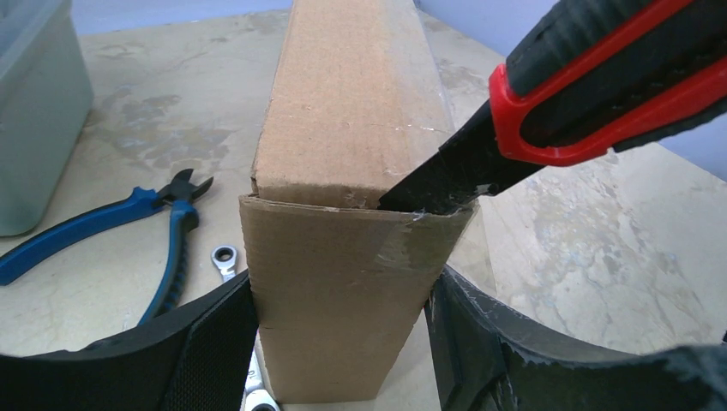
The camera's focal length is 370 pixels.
Out of the spot at 266,53 and the small ratchet wrench near 225,257, which is closer in?
Answer: The small ratchet wrench near 225,257 sits closer.
Distance, the small ratchet wrench near 225,257 to the knife near 591,94?
Answer: Just about 27.2 centimeters.
Of the knife near 591,94 and the spot at 460,315, which has the smaller depth?
Answer: That would be the knife near 591,94.
Camera distance of the spot at 288,102?
Answer: Approximately 11.5 centimeters.
Is the separation between the spot at 534,145 and the camera under 10 centimeters? True or false?
Answer: true
What's the camera depth reading for the spot at 330,351?
Answer: Close to 16.0 centimeters.
Report the depth value at the spot at 423,265.
Answer: It's 11.4 centimeters away.
what is distance between the spot at 481,266 and the spot at 423,265
Answer: roughly 21.8 centimeters
